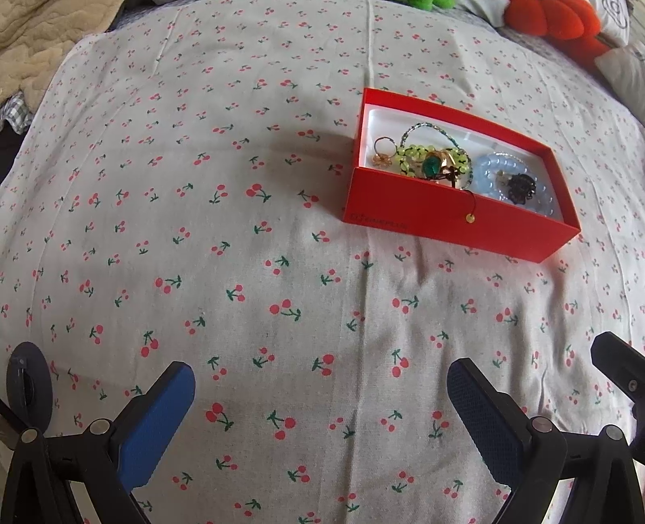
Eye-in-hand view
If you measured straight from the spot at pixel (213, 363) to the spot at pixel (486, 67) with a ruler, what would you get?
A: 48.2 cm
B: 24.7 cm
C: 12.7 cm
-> A
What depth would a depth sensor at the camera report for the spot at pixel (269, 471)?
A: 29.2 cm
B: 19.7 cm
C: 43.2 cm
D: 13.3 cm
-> D
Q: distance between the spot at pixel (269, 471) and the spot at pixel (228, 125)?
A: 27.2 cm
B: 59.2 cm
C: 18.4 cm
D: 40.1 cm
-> A
